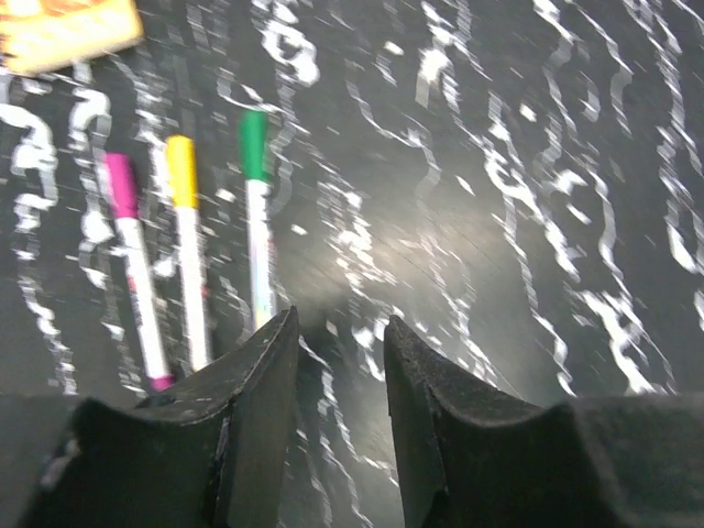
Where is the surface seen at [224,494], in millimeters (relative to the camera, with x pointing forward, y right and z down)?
(66, -18, 35)

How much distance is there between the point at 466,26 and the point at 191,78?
6.75 inches

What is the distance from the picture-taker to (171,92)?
0.262 m

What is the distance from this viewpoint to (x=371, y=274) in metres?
0.253

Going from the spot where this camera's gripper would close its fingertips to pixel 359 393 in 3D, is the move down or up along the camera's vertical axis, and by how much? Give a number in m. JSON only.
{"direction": "down", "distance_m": 0.054}

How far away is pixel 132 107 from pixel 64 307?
0.127 metres

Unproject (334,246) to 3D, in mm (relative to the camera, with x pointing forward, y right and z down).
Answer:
(254, -6, -12)

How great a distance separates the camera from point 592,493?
0.104ft

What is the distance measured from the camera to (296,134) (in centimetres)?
25.9

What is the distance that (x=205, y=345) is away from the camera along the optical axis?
243 millimetres

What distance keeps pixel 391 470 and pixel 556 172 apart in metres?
0.199

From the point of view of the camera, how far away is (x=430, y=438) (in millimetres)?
69

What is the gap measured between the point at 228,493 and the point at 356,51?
25.8 cm

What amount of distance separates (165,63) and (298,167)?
0.348 feet

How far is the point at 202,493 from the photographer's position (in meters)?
0.061

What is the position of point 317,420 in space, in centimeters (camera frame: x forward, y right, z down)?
(24.7, -1.6, 8.8)

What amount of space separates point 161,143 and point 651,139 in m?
0.296

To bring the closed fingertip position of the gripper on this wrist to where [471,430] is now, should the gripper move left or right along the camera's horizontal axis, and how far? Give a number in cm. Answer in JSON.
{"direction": "right", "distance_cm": 1.6}

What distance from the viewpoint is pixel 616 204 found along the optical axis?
254mm

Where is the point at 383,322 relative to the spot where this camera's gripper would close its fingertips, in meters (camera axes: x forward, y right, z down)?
(0.102, 0.024, 0.014)

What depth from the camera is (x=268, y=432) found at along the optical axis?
100 millimetres

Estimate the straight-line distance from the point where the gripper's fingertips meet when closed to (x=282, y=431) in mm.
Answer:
41
